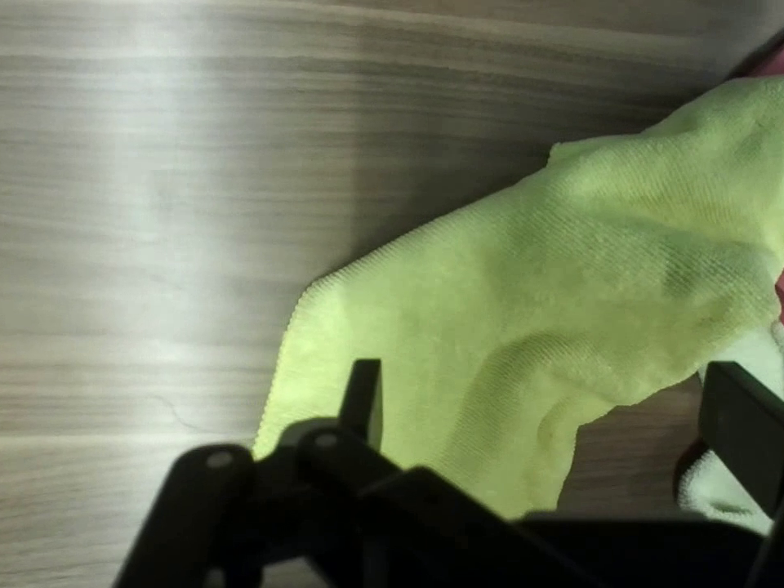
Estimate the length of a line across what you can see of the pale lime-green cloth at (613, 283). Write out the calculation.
Actual span ≈ 10.0 cm
Edges: (547, 164), (670, 383)
Span in pixels = √((670 − 547)² + (383 − 164)²) = 251 px
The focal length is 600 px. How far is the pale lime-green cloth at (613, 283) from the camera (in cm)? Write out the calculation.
Depth = focal length × actual span ÷ span in pixels = 600 × 10.0 ÷ 251 = 23.9 cm
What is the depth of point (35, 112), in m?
0.219
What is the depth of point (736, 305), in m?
0.209
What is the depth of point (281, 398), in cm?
25.6
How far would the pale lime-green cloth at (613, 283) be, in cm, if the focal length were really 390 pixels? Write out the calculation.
Depth = focal length × actual span ÷ span in pixels = 390 × 10.0 ÷ 251 = 15.5 cm
